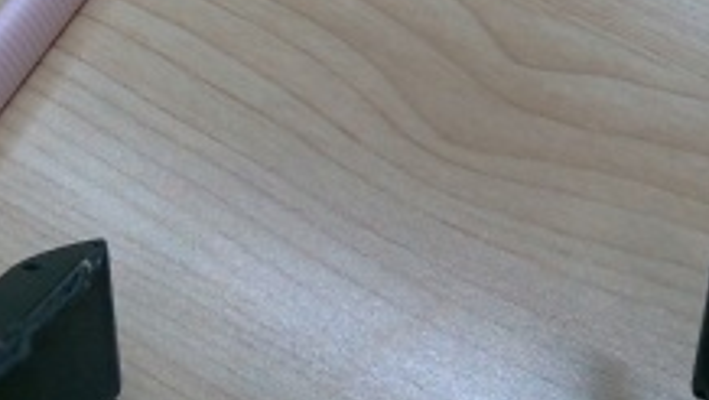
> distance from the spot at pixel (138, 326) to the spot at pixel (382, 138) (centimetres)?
5.9 cm
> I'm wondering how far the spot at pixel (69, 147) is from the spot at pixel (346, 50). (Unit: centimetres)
6.0 cm
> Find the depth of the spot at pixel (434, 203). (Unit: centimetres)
13.4 cm
